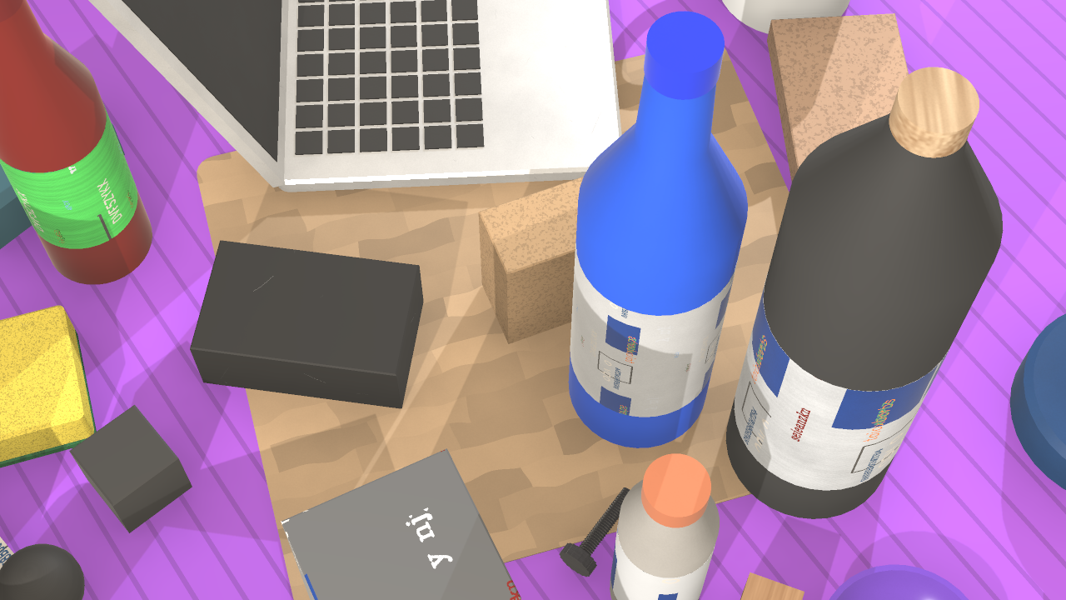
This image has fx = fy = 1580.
the box at (309, 324) distance to camera = 84.1 cm
the bottle at (665, 533) depth (from camera) = 70.6 cm
the point at (387, 577) z distance from camera = 61.3 cm
camera range to the point at (1006, 509) = 83.8 cm
the point at (485, 518) distance from viewpoint = 83.3 cm
depth at the point at (798, 134) = 92.7 cm
farther item, the point at (628, 174) vs the point at (997, 487) = The point at (997, 487)
Euclidean the box at (309, 324)–the bottle at (665, 533) = 24.1 cm
